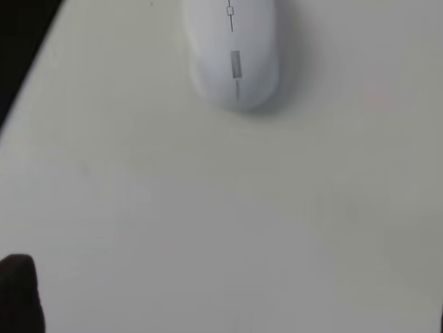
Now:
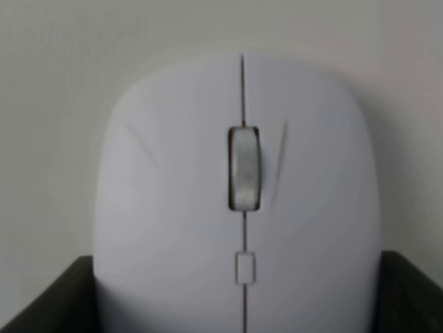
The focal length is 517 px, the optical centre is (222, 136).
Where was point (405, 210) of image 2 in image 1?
out of view
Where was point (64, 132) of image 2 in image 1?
out of view
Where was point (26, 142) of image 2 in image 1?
out of view
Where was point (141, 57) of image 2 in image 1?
out of view
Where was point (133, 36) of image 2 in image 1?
out of view
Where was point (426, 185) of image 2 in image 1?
out of view
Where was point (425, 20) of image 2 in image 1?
out of view
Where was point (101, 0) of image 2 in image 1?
out of view
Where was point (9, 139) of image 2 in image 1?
out of view
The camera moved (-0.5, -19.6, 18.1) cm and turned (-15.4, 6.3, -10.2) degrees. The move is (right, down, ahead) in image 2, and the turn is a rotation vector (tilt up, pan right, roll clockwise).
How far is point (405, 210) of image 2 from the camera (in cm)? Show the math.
Match in image 1: out of view, so can't triangulate
Estimated depth ≈ 14.2 cm
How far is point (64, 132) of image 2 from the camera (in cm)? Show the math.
Match in image 1: out of view, so can't triangulate
Estimated depth ≈ 12.7 cm
